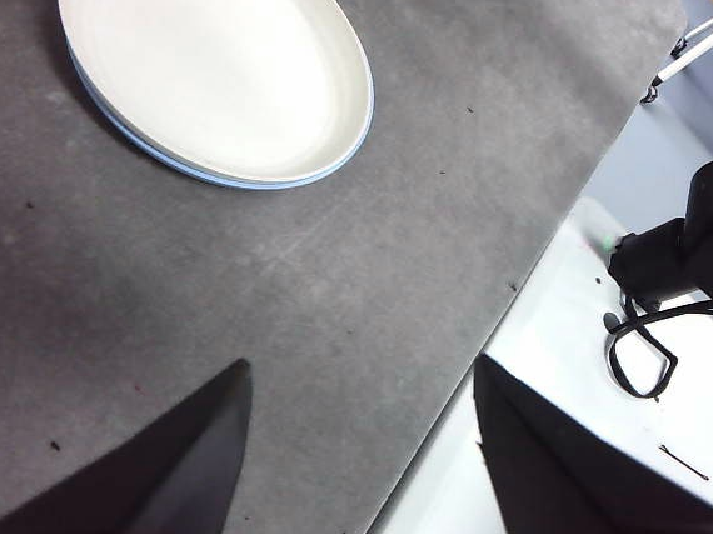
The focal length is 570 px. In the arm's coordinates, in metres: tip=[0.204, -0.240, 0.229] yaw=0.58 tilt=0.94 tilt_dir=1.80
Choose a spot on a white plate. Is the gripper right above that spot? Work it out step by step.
White plate: at (209, 41)
Spot straight below the gripper: (193, 476)
Gap right in the picture ≈ -0.031 m (measured parallel to the ground, though from here the point appears right of the landing spot)
Gap up in the picture ≈ 0.272 m
Picture right, in the arm's axes = (cos(yaw), sin(yaw)) = (cos(0.58), sin(0.58)) = (0.836, 0.548)
Picture up, in the arm's axes = (-sin(yaw), cos(yaw)) = (-0.548, 0.836)
Move = gap right · picture right + gap up · picture up = -0.031 · (0.836, 0.548) + 0.272 · (-0.548, 0.836) = (-0.175, 0.210) m
Goal = tip + move = (0.204, -0.240) + (-0.175, 0.210) = (0.029, -0.030) m
Length of the move = √((-0.175)² + 0.210²) = 0.273 m
Lined up (within 0.02 m)? 0.273 ≥ 0.02, so no
